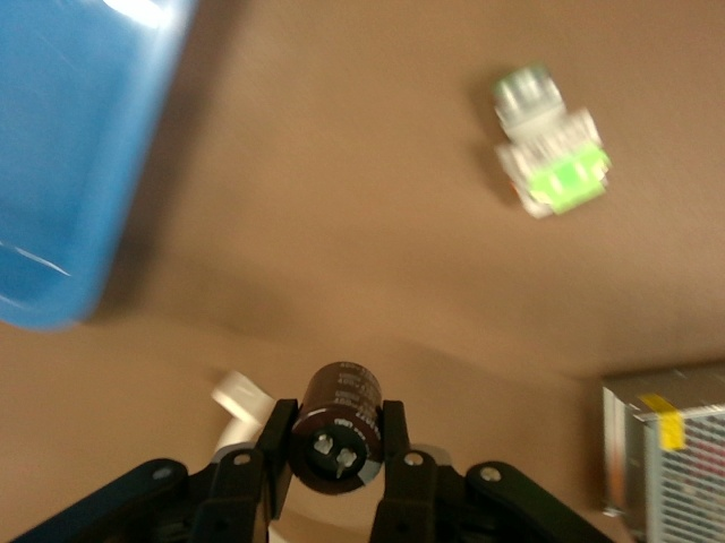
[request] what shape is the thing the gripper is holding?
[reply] a short cylinder
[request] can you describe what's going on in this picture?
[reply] a black gripper is holding a dark brown electronic part with two metal terminals over a plain brown surface. there's a blue plastic container at the top left, a blurry white and green part at the top right, and a metal box with a perforated side and yellow tape at the bottom right. a pale object is partly hidden behind the gripper.
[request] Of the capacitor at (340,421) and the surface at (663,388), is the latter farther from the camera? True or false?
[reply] true
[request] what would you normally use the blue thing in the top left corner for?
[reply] it looks like a plastic tray or bin, which is normally used for holding or sorting small items.
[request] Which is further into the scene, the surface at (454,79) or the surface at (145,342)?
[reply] That's the surface at (145,342).
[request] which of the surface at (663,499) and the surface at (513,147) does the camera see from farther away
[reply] The surface at (663,499), by depth.
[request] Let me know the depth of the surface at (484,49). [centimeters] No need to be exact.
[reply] Around 21 cm.
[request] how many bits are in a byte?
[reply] there are eight bits in a byte.
